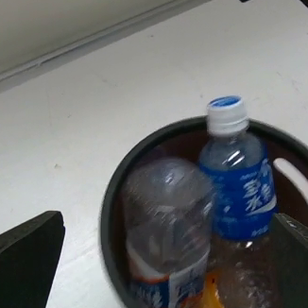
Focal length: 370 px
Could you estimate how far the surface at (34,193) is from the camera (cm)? 54.4cm.
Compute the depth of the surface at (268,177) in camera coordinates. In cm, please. 30.2cm.
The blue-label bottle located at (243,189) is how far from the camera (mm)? 291mm.
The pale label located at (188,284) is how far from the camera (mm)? 313mm.
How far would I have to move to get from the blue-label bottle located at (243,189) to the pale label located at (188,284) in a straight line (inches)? 3.8in.
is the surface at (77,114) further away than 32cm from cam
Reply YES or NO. YES.
